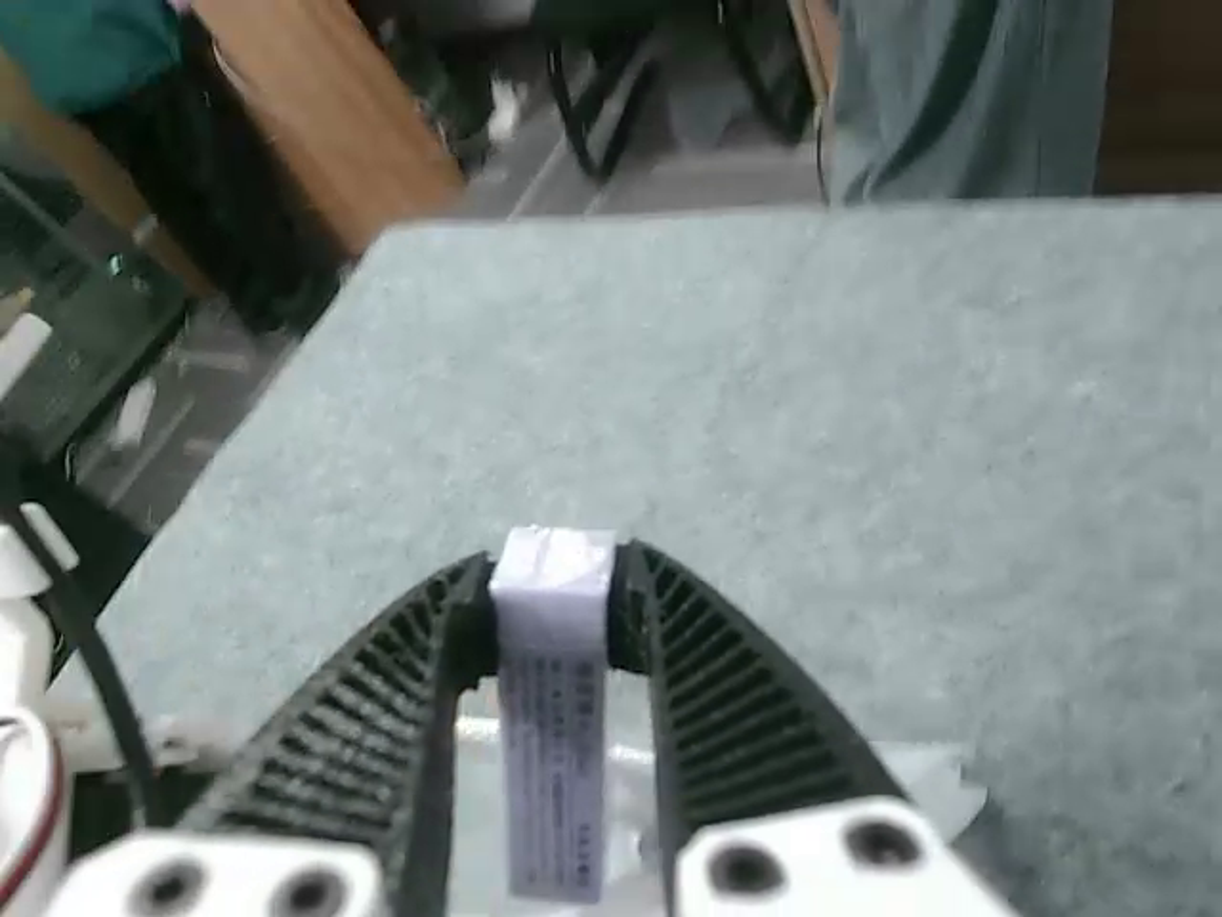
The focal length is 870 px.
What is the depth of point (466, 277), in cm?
61.4
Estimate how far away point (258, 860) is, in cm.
7.5
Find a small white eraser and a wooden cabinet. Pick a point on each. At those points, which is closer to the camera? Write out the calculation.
Small white eraser: at (552, 726), depth ≈ 13.1 cm
Wooden cabinet: at (323, 115), depth ≈ 173.5 cm
Compare the depths: 13.1 < 173.5
Closer: small white eraser
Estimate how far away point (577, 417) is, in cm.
48.7
